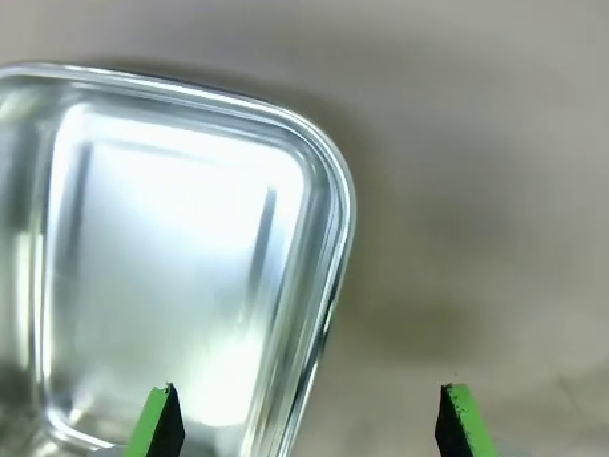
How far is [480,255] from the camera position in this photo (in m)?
0.178

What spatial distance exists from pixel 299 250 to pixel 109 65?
0.101 meters

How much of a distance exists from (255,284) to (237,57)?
8.5cm

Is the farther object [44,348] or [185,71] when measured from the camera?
[44,348]

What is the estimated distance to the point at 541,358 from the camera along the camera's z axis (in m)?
0.188

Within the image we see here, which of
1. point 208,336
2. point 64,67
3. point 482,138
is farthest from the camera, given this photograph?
point 208,336

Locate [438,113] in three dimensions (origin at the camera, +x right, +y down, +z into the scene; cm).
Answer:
(4.8, -4.2, 16.6)

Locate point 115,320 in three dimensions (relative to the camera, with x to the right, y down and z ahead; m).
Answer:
(-0.079, 0.038, 0.188)

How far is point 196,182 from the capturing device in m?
0.174

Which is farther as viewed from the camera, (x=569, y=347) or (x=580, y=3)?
(x=569, y=347)

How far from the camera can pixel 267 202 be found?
175 millimetres

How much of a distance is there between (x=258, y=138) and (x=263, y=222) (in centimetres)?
3.1

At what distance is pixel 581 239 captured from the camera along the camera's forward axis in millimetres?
175

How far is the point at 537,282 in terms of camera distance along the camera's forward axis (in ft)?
0.591

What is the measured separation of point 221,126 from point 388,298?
0.296 ft

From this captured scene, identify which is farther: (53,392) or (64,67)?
(53,392)

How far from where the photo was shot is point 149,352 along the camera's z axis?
7.50 inches

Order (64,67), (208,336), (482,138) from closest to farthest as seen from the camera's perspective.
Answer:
1. (64,67)
2. (482,138)
3. (208,336)

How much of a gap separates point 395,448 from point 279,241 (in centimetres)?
11.0

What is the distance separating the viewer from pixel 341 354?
18.9cm

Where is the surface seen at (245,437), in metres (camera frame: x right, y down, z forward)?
(-0.026, 0.093, 0.199)

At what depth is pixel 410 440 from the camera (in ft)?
0.653

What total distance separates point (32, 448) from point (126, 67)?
18.6cm
